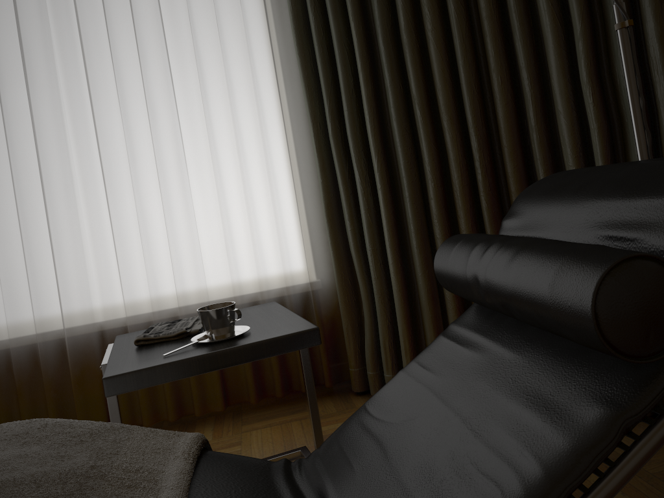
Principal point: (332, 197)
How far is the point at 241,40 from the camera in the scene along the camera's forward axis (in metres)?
2.43

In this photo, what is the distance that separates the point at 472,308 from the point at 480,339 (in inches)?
5.6

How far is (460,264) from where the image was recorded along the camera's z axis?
105 centimetres

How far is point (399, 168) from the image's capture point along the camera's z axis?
2.11 m

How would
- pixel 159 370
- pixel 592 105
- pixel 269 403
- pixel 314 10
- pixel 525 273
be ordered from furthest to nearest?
pixel 269 403 → pixel 314 10 → pixel 592 105 → pixel 159 370 → pixel 525 273

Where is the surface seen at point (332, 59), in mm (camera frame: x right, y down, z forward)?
(1, -551, 2285)

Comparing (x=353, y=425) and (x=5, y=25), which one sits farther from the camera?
(x=5, y=25)

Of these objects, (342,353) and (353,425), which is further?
(342,353)

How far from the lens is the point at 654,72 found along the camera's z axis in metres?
1.63

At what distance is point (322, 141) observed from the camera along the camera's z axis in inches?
91.9

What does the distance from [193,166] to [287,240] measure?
0.50 metres

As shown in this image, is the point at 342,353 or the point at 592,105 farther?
the point at 342,353

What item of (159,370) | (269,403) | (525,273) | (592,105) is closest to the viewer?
(525,273)

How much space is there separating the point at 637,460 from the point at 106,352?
1.40 m

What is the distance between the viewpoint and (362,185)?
2199mm

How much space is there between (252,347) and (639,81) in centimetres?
105

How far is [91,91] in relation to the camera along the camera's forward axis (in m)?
2.30

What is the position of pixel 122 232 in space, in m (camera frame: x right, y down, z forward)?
(-0.84, 0.14, 2.31)

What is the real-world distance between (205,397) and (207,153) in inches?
39.5

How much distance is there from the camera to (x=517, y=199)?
3.96 feet

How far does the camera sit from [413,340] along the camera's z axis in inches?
83.8

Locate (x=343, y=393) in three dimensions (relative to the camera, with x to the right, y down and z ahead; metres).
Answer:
(0.05, 0.83, 2.42)

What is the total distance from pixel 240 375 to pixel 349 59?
1.37 metres
